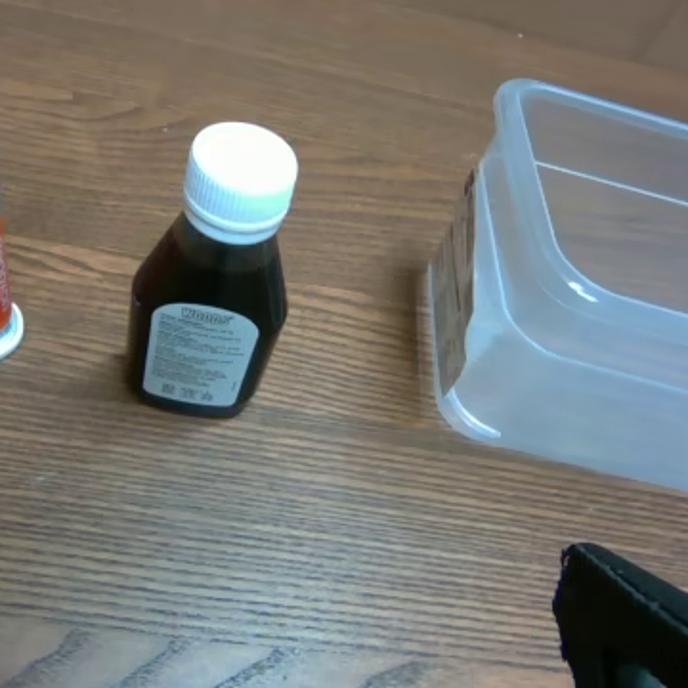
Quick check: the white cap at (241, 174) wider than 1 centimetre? yes
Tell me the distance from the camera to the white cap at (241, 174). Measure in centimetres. 16.0 centimetres
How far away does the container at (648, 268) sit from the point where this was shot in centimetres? 32.4 centimetres
